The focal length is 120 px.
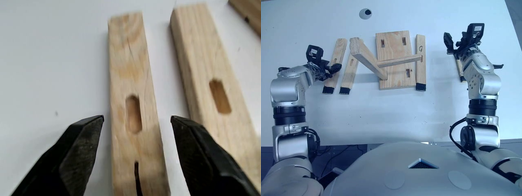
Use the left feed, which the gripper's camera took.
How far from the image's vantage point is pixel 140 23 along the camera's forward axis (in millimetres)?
121

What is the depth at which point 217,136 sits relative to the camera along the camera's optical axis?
87 millimetres

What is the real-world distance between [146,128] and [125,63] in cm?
6.0

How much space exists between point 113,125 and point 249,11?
0.20m

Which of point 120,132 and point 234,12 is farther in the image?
point 234,12

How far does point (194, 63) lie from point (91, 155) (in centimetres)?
10.8

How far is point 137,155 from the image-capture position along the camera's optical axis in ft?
0.28

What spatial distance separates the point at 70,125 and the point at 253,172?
120 millimetres

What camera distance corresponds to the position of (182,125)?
0.07m

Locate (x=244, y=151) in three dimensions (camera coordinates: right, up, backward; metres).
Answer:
(0.076, -0.030, -0.083)

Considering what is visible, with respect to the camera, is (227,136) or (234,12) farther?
(234,12)

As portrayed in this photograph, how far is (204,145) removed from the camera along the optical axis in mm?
57

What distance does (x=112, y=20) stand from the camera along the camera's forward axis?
4.91 inches

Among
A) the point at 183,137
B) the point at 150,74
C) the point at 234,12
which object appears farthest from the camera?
the point at 234,12

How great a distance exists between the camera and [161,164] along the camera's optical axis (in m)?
0.08

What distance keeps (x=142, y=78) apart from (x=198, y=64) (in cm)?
4.9

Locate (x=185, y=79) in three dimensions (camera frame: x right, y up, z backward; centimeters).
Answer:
(4.7, 2.5, -11.4)

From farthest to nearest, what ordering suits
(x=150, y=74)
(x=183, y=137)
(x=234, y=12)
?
(x=234, y=12)
(x=150, y=74)
(x=183, y=137)

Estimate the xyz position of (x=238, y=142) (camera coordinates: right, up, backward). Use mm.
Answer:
(72, -24, -85)

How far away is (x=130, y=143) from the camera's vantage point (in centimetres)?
8.8

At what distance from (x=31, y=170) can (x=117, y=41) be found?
113 millimetres

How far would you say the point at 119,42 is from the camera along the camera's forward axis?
116 millimetres

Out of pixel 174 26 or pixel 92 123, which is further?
pixel 174 26
